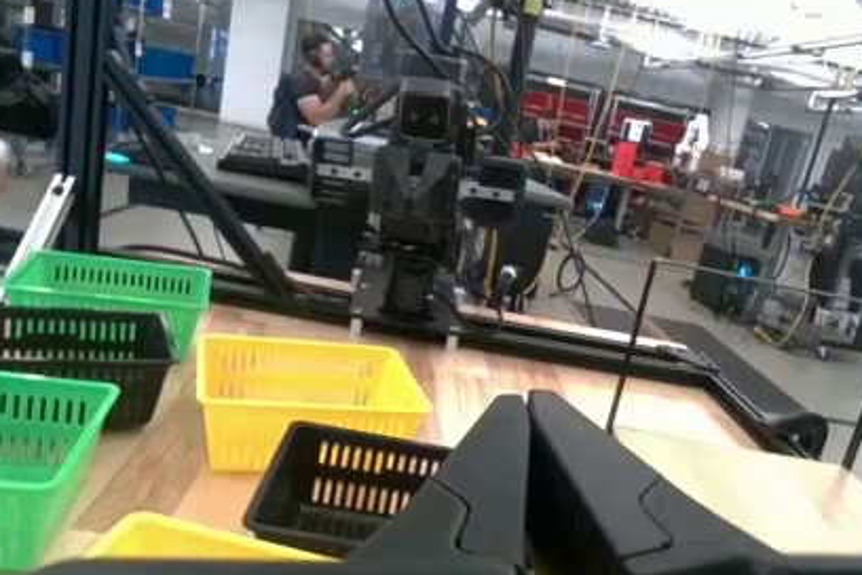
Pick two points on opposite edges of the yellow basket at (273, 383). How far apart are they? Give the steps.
Physical span ~ 15.3 cm
Edge pixels: (203, 403), (429, 403)
Span in pixels = 429 - 203 = 226 px
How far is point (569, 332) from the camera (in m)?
0.886
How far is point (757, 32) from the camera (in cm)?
433.9
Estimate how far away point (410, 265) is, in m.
0.763
